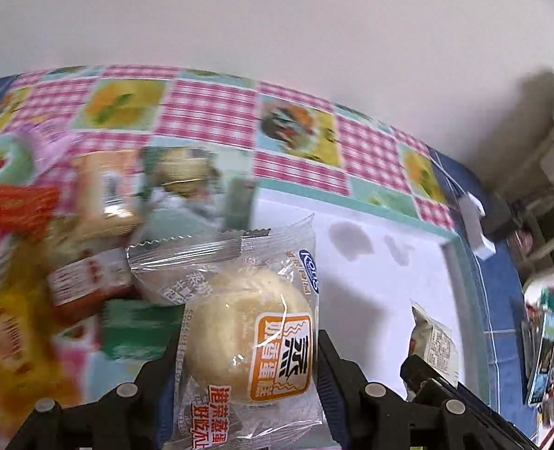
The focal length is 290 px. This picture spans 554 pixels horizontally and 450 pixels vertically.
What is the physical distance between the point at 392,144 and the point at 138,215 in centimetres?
41.1

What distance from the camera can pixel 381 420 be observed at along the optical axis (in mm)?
59

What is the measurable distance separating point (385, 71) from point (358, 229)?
11.58 inches

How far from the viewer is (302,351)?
0.095 meters

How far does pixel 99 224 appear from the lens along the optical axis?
0.198 metres

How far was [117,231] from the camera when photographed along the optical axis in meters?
0.213

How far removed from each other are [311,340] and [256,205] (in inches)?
7.55

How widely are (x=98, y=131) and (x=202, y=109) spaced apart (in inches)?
5.30

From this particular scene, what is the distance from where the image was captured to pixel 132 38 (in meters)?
0.331

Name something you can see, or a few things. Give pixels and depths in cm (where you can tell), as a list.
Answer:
- white tray (383,270): 29.1 cm
- checked tablecloth (203,104): 35.0 cm
- clear-wrapped round steamed cake (249,340)

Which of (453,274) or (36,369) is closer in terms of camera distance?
(36,369)

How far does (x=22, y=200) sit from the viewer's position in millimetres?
194

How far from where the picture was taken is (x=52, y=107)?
0.942ft

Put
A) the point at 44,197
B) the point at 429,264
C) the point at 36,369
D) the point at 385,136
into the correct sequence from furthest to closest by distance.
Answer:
1. the point at 385,136
2. the point at 429,264
3. the point at 44,197
4. the point at 36,369

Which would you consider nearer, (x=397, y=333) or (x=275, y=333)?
(x=275, y=333)

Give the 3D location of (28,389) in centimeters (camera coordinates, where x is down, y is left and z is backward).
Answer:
(10.1, 16.0, -10.7)

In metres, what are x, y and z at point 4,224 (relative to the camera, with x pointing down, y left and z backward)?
(-0.013, 0.255, -0.178)

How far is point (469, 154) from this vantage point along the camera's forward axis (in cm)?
53.3
